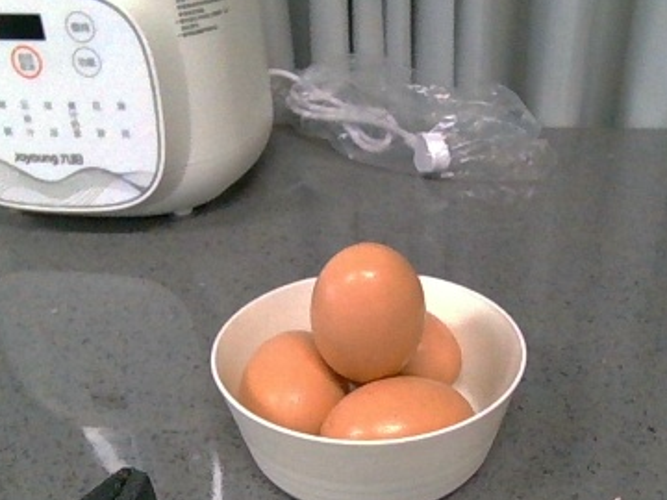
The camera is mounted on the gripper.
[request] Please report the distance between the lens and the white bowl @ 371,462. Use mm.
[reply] 229 millimeters
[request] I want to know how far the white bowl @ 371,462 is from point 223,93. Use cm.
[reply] 31.3 centimeters
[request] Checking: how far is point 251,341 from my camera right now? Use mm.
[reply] 295 millimeters
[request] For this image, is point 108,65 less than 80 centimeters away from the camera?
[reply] yes
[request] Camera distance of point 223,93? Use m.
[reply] 0.483 meters
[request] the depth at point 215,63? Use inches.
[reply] 18.6 inches
